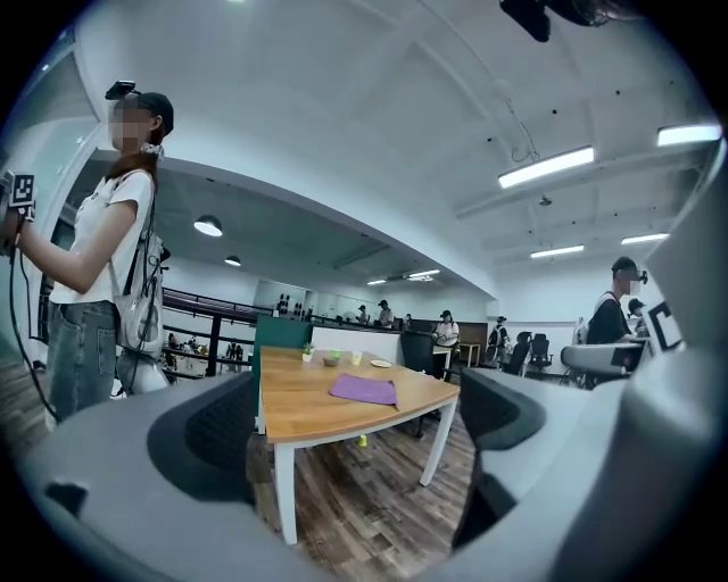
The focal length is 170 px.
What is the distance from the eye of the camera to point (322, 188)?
1.630m

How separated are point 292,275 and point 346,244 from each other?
226.7 centimetres

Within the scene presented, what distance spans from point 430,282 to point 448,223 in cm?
364.7

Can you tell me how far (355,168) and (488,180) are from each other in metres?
2.376

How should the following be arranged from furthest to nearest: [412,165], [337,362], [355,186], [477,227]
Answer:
[477,227], [412,165], [355,186], [337,362]

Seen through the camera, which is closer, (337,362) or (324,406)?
(324,406)

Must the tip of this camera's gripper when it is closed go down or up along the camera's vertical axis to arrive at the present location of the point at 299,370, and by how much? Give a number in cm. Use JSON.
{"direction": "down", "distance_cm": 38.3}

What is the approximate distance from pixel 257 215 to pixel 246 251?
198.8cm

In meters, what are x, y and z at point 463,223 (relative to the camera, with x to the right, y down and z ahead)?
(2.290, -1.530, 3.434)

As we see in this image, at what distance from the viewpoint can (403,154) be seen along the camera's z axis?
7.391 ft

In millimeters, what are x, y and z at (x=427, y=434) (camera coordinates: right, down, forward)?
(648, 1467, 1366)

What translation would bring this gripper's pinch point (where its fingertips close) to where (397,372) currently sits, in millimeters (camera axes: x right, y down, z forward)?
(226, 506, 976)

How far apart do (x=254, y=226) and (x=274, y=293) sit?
2.449 meters

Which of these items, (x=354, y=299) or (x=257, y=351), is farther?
(x=354, y=299)

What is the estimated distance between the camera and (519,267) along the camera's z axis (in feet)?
13.161

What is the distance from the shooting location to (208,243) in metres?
4.305

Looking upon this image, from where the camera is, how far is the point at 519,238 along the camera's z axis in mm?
3374

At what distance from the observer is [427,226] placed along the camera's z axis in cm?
262.2

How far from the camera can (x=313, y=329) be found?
141.5cm

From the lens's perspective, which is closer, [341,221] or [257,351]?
[257,351]

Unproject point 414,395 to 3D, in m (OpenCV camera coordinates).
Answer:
(0.248, 0.506, 0.731)

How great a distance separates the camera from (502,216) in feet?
9.584

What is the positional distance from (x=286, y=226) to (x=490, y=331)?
6.724m

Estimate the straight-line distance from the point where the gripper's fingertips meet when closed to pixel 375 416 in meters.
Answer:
0.566

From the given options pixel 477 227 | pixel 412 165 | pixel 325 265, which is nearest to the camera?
pixel 412 165

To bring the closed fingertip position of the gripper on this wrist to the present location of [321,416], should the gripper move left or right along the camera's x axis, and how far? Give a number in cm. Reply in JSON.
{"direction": "left", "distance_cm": 14.2}

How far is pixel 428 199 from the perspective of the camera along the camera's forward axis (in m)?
2.719
